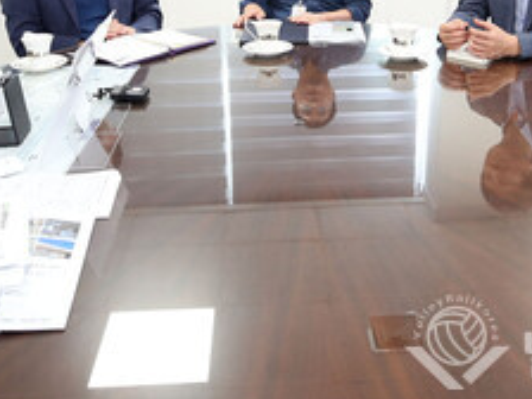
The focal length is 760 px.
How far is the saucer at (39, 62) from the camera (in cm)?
213.9
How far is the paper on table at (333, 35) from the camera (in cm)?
252.0
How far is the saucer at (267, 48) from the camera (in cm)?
230.3
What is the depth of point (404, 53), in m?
2.197
